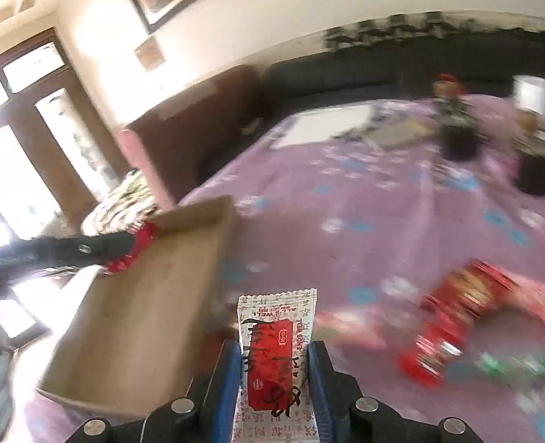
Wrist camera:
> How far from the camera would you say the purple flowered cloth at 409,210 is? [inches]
12.0 inches
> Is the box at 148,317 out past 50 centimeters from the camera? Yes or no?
No
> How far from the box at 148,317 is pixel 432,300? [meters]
0.297 meters
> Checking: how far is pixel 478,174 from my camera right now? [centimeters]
30.9 centimeters
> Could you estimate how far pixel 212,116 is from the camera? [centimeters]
159.6 centimeters
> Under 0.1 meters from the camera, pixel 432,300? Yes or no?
No
